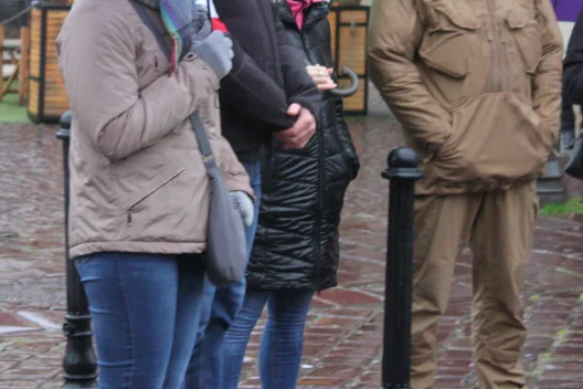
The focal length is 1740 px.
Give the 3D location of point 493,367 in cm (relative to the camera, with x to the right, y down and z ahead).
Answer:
(68, 58, 593)

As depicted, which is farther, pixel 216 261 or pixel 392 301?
pixel 392 301

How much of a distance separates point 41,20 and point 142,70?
39.2 ft

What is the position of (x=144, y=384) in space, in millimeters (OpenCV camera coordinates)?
(-378, 486, 4474)

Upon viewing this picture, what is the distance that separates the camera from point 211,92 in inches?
179

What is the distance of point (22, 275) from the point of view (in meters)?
8.91

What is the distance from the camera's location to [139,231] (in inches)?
172

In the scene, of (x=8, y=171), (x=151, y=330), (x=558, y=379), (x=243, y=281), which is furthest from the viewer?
(x=8, y=171)

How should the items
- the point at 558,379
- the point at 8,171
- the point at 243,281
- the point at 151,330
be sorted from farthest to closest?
the point at 8,171 → the point at 558,379 → the point at 243,281 → the point at 151,330

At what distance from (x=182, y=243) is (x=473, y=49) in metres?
1.65

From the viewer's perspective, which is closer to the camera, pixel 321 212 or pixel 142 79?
pixel 142 79

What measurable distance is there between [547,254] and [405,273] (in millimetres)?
4263

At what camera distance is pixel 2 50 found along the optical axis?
18.3 metres

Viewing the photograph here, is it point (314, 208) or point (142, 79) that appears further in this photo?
point (314, 208)

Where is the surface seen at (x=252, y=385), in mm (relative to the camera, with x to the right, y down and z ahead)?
(-152, 736, 6757)

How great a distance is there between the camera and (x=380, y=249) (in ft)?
32.2

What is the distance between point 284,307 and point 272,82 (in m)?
0.97

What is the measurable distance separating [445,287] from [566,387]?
3.68 feet

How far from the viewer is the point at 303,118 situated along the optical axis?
5.18 metres

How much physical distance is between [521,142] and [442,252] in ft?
1.48

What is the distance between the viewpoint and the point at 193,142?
4540 millimetres

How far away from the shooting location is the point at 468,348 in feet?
24.1

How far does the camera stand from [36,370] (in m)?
6.92
